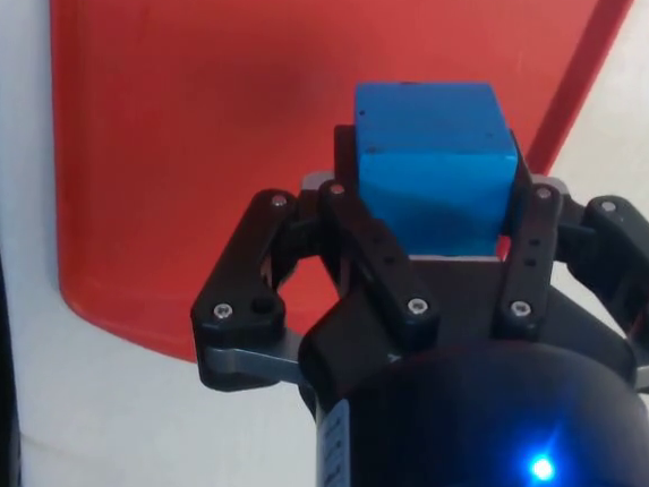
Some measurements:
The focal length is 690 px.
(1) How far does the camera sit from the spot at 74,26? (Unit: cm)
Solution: 32.3 cm
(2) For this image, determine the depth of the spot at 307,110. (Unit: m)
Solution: 0.361 m
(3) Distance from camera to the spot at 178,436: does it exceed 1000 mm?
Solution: No
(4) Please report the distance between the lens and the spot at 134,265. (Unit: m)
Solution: 0.419 m
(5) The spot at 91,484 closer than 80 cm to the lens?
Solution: Yes
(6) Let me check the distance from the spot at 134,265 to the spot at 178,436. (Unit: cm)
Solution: 17.9 cm
